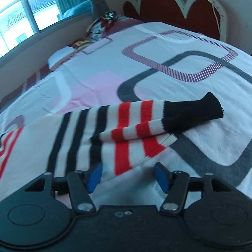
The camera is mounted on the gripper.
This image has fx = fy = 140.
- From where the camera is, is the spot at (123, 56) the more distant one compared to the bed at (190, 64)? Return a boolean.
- True
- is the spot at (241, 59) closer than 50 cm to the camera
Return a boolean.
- True
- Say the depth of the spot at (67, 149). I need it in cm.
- About 19.8 cm
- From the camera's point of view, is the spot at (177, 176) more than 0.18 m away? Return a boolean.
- False
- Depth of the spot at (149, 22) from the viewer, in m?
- About 1.279 m
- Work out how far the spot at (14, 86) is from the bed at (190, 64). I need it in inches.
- About 77.1 in
